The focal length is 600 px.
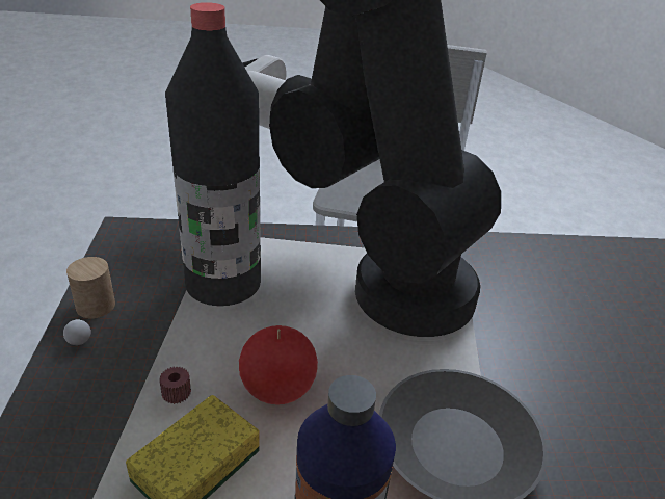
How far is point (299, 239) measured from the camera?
0.80 metres

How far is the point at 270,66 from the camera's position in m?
0.77

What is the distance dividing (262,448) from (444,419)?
170 millimetres

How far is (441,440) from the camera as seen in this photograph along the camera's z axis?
1.782 ft

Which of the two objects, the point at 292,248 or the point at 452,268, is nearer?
the point at 452,268

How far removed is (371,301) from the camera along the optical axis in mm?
658

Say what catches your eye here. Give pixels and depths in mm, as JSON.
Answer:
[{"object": "sponge", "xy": [194, 453], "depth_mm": 488}, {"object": "bottle", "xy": [345, 446], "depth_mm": 378}, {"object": "plate", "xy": [463, 437], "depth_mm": 547}, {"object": "cylinder", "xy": [90, 287], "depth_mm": 627}]

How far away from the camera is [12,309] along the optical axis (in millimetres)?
1997

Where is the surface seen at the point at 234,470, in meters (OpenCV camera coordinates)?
(-0.082, 0.185, 0.504)

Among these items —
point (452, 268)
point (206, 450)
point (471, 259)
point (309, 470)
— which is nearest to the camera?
point (309, 470)

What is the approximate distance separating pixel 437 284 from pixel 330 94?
230mm

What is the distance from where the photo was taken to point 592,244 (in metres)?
0.83

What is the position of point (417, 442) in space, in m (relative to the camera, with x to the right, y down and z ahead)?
(0.076, 0.173, 0.540)

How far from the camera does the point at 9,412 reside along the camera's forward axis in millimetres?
547

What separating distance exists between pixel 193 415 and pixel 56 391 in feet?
0.49

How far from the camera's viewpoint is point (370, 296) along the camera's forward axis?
0.66m

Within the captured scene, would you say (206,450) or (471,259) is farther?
(471,259)

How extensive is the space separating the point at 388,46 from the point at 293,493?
395 mm
